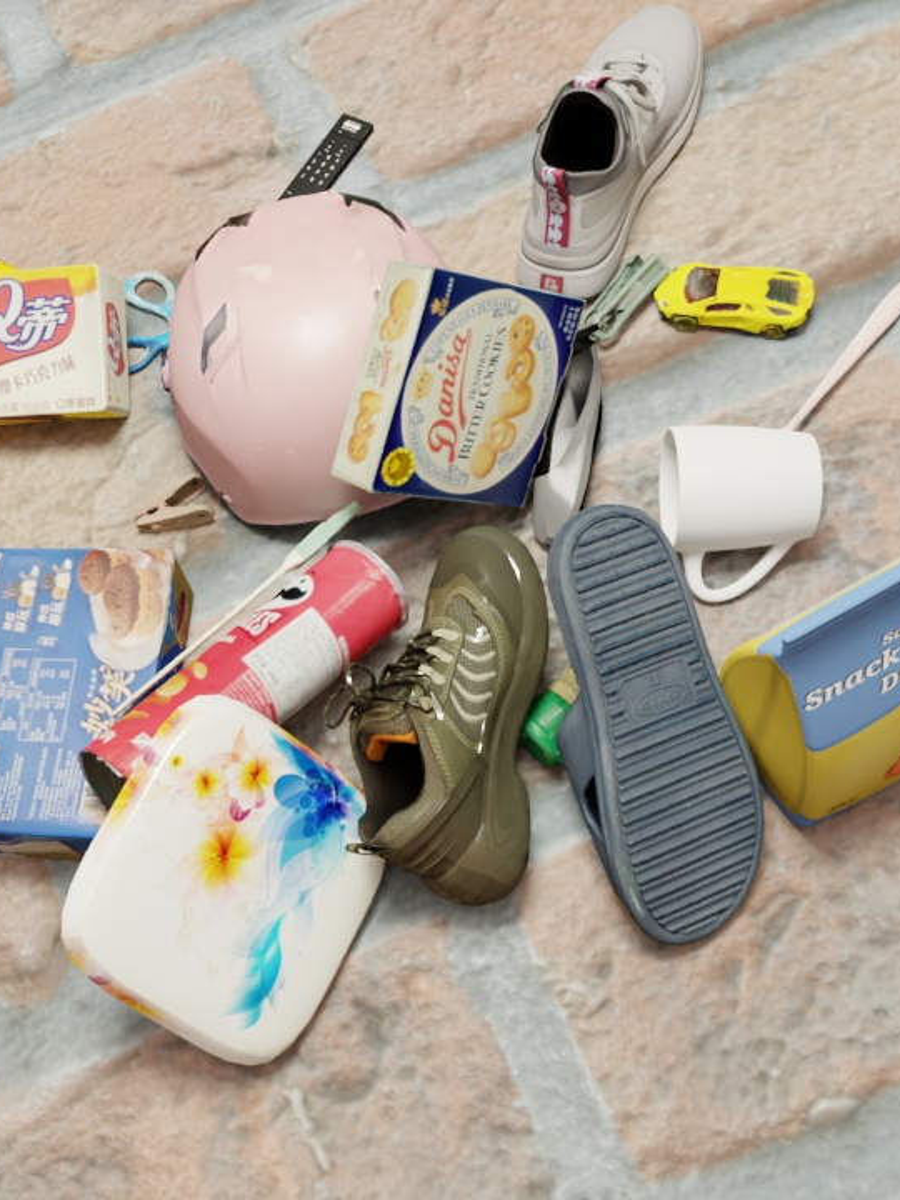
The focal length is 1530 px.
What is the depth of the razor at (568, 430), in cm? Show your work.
Edges: (596, 349), (542, 545)
Actual span parallel to the image plane ≈ 13.9 cm
Span in the image = √((596 − 542)² + (545 − 349)²) = 203 px
Distance from the camera = focal length × actual span / span in the image = 1530 × 13.9 / 203 = 104.8 cm
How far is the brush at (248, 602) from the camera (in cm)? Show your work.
Edges: (119, 718), (357, 501)
Actual span parallel to the image plane ≈ 20.9 cm
Span in the image = √((357 − 119)² + (718 − 501)²) = 322 px
Distance from the camera = focal length × actual span / span in the image = 1530 × 20.9 / 322 = 99.3 cm
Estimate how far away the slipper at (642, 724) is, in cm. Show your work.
Edges: (570, 519), (722, 927)
Actual span parallel to the image plane ≈ 26.0 cm
Span in the image = √((722 − 570)² + (927 − 519)²) = 435 px
Distance from the camera = focal length × actual span / span in the image = 1530 × 26.0 / 435 = 91.4 cm
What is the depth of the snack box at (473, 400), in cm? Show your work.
Edges: (486, 280), (427, 498)
Actual span parallel to the image plane ≈ 14.5 cm
Span in the image = √((486 − 427)² + (498 − 280)²) = 226 px
Distance from the camera = focal length × actual span / span in the image = 1530 × 14.5 / 226 = 98.2 cm
